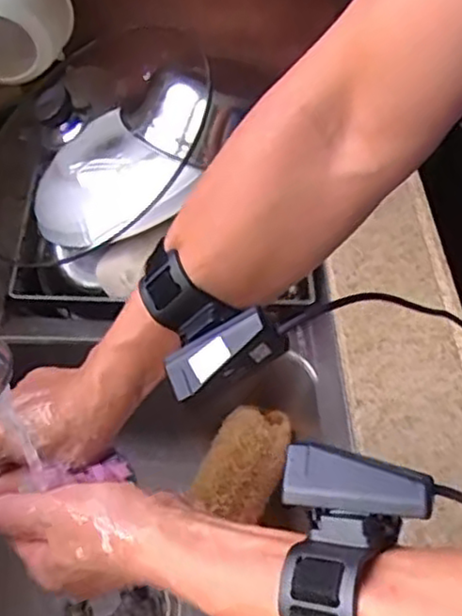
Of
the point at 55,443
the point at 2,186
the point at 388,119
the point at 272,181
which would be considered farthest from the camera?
the point at 2,186

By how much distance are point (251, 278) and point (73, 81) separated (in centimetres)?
43.2

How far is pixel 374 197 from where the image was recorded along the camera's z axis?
37.7cm

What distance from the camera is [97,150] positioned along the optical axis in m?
0.736

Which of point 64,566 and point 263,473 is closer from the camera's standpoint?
point 64,566

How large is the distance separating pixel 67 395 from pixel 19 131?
46.6 cm

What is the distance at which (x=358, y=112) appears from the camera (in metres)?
0.337

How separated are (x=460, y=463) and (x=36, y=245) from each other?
0.471 metres

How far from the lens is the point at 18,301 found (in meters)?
0.651

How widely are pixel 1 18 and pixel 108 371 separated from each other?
415mm

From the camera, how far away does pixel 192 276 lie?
1.313ft

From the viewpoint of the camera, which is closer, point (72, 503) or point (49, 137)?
point (72, 503)

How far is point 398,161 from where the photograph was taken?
353 millimetres

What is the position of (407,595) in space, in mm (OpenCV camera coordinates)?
(73, 120, 301)

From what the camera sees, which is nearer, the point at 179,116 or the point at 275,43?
the point at 179,116

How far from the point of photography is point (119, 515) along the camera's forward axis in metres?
0.384

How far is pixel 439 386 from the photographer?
0.600m

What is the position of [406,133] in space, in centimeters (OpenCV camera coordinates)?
(8.3, -8.4, 33.4)

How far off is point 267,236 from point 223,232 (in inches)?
0.96

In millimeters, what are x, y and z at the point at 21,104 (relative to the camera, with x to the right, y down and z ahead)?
(-250, -243, 793)

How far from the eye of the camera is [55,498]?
40.2 centimetres

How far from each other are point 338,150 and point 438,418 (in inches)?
11.89

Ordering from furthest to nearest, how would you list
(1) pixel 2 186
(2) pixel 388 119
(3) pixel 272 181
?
(1) pixel 2 186 → (3) pixel 272 181 → (2) pixel 388 119
